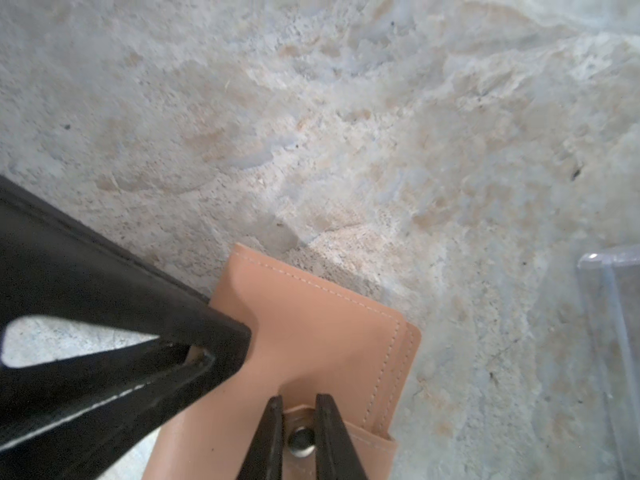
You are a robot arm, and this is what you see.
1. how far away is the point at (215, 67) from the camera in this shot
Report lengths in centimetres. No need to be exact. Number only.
12
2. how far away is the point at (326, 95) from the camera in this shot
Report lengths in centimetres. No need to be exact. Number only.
12
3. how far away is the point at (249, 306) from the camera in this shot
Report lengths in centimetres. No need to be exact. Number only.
9
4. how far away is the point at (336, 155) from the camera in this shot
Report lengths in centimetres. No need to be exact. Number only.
12
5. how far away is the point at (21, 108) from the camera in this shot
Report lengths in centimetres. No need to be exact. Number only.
11
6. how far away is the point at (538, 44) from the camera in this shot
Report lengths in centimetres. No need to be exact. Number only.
14
